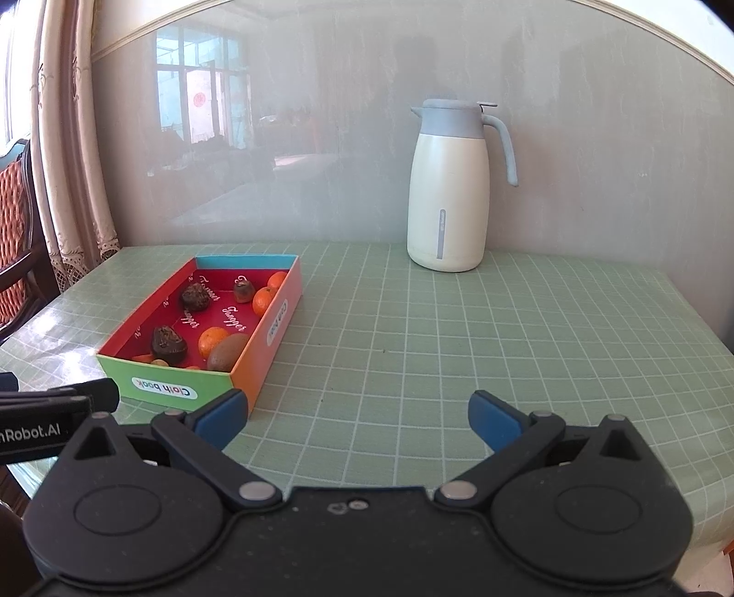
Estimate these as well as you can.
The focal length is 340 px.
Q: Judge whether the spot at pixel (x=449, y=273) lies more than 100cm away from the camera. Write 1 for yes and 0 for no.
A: 0
